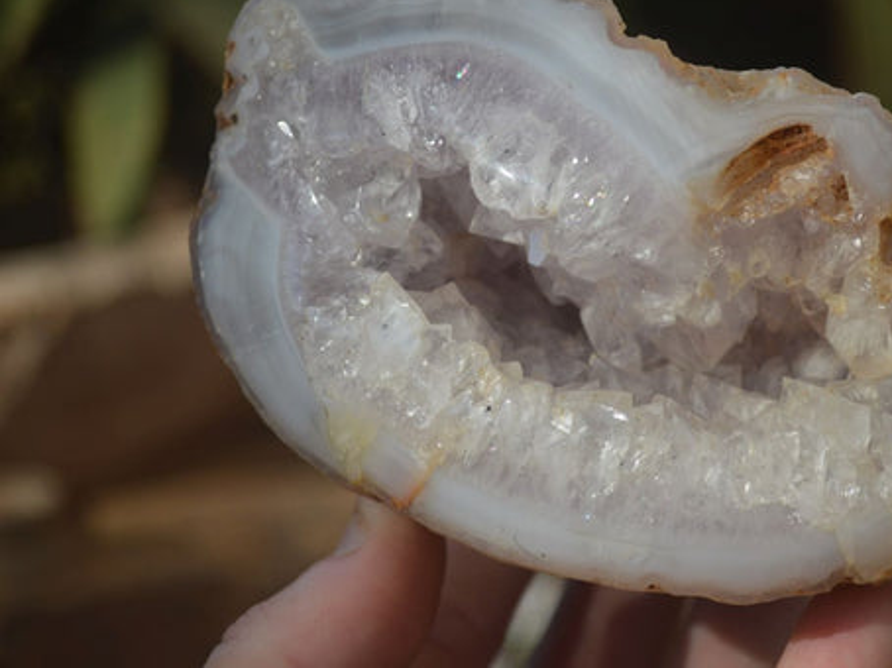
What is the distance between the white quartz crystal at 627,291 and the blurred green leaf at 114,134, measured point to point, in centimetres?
39.4 cm
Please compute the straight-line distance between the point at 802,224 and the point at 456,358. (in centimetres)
5.2 cm
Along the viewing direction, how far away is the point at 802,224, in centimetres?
27.9 cm
